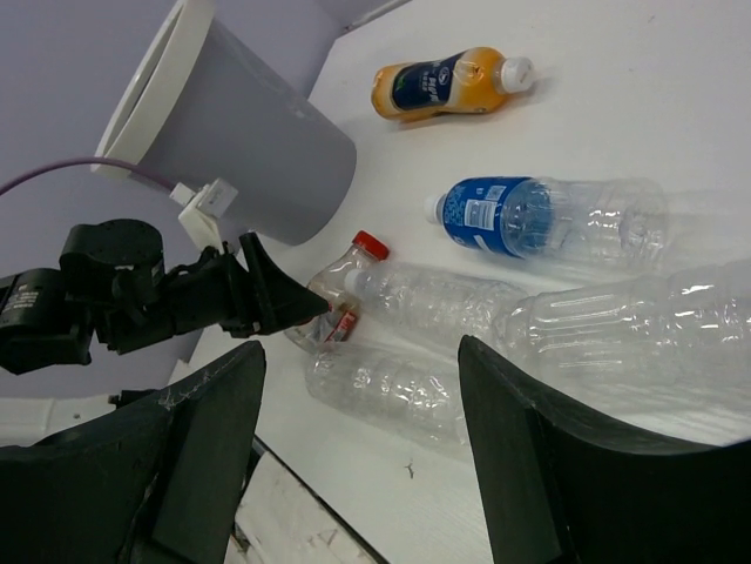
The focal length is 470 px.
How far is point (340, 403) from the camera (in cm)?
47.1
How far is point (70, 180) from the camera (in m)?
0.716
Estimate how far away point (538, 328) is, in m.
0.346
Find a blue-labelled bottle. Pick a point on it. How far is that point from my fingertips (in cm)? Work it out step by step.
Where the fingertips would meet: pixel (361, 345), depth: about 14.9 cm
Blue-labelled bottle: pixel (608, 222), depth: about 33.9 cm
Ahead = object depth - fingertip depth = 33.9 - 14.9 = 19.0 cm
Right of the fingertips: about 17.5 cm
Down from the fingertips: about -6.5 cm
Straight-line distance = sqrt(ahead^2 + right^2 + down^2) = sqrt(19.0^2 + 17.5^2 + (-6.5)^2) = 26.6 cm
